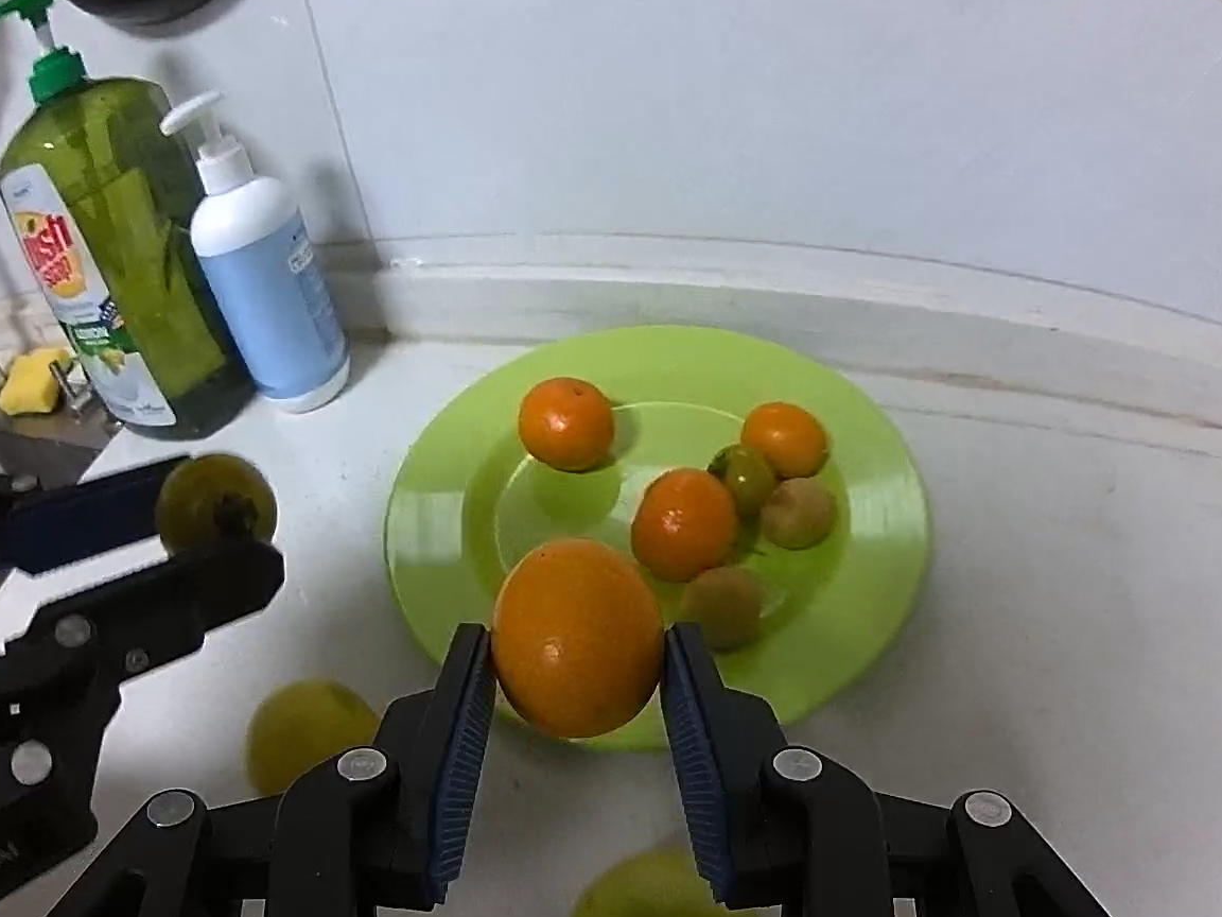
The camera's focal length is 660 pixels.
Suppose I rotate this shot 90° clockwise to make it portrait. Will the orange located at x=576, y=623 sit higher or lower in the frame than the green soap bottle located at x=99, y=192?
lower
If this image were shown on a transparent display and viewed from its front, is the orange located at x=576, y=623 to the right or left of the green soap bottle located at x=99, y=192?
right
